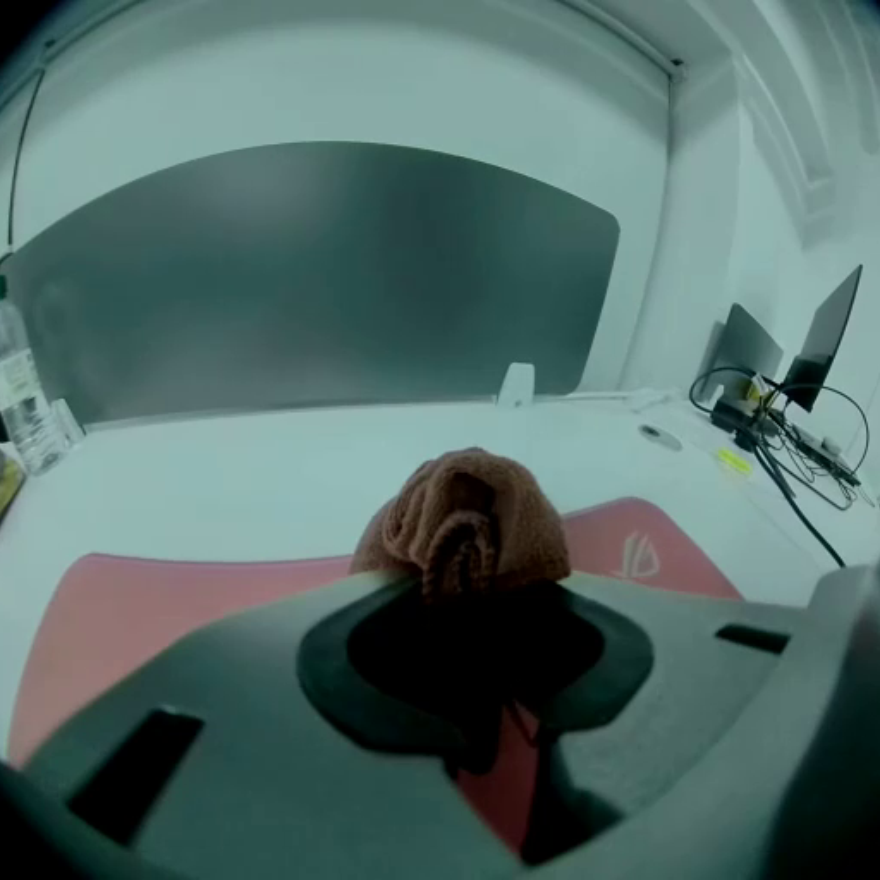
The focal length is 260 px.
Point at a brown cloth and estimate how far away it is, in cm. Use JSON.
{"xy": [473, 523], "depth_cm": 8.3}
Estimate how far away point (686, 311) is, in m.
0.52
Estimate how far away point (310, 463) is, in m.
0.19
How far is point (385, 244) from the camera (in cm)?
18.4
